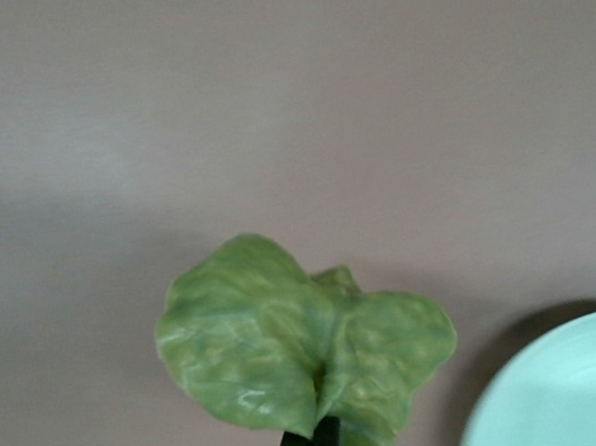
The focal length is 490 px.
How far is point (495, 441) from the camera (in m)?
0.299
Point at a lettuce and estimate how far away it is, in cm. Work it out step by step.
Location: (303, 351)
Edge pixels: (165, 299), (414, 393)
Span in pixels = sqrt((414 - 165)^2 + (393 - 299)^2) = 266 px
True span: about 8.2 cm
Distance from the camera = focal length * true span / span in pixels = 490 * 8.2 / 266 = 15.1 cm
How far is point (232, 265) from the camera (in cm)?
14.7
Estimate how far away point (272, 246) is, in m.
0.158
